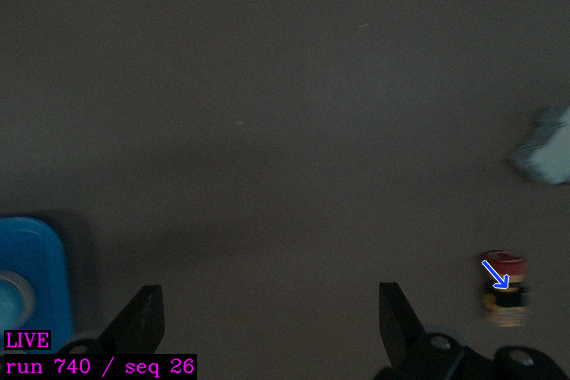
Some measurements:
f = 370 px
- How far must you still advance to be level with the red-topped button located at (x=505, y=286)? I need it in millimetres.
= 221
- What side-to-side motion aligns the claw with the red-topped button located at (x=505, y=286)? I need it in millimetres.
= right 243
